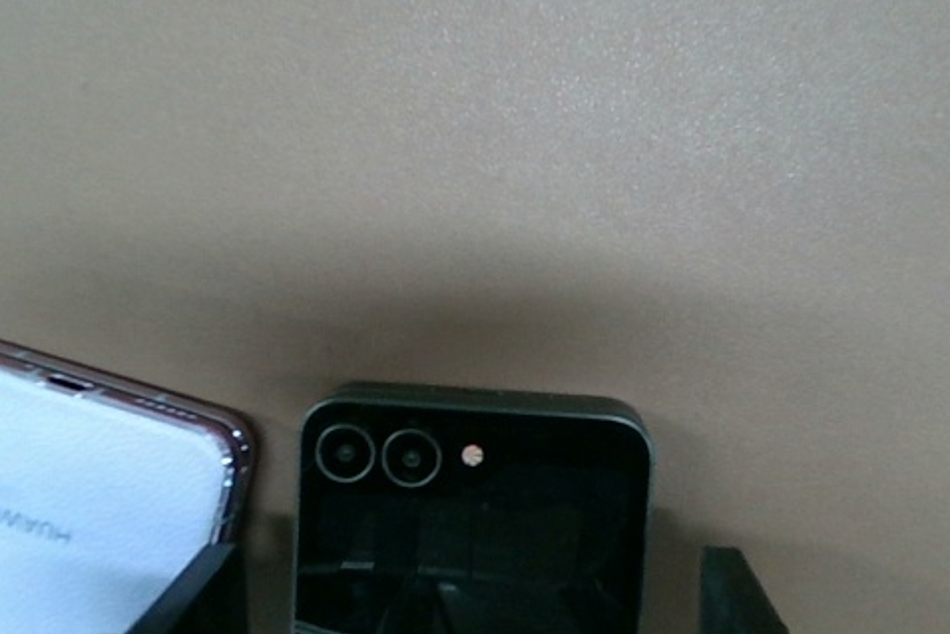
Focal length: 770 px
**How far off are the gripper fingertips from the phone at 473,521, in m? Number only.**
0.018

